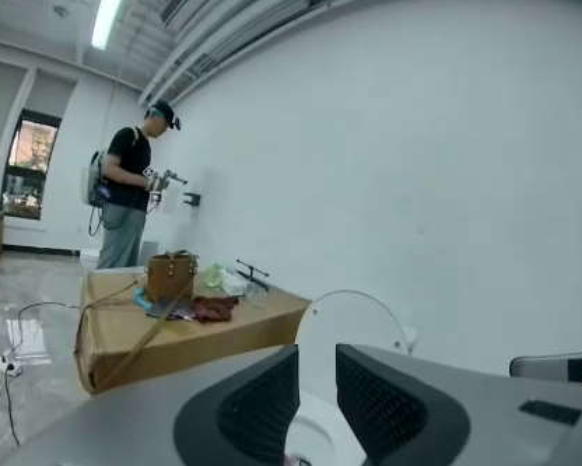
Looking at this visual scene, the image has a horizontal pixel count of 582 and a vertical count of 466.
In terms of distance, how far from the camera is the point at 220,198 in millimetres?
1533

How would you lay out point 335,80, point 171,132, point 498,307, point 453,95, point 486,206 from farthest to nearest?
point 171,132, point 335,80, point 453,95, point 486,206, point 498,307

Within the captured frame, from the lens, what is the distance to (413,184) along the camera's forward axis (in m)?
0.72

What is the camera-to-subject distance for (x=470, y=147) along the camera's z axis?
58.8 centimetres

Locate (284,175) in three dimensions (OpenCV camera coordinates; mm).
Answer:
(-38, -315, 1148)

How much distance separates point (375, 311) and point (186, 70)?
10.529 feet

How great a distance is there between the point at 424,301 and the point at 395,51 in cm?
120.9

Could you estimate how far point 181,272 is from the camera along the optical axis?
0.73 meters

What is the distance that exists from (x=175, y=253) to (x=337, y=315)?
62.0 centimetres

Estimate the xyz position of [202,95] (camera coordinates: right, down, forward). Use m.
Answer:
(-1.072, -1.598, 2.211)

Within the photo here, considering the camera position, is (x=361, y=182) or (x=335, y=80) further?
(x=335, y=80)

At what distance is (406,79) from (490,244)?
2.662 ft

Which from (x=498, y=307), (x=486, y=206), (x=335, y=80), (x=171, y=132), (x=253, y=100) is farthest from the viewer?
(x=171, y=132)

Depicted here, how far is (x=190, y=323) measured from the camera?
57.0cm

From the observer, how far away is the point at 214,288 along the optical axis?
0.92 meters

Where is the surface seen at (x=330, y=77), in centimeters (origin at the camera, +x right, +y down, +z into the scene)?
(20.3, -89.5, 105.2)

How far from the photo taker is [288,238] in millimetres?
1066

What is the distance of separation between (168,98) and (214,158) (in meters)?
2.40

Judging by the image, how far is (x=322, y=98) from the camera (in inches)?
41.94

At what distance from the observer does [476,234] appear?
0.56 metres

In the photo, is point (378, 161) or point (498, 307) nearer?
point (498, 307)

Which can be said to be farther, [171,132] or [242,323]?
[171,132]

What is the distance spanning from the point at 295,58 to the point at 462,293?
5.639 feet
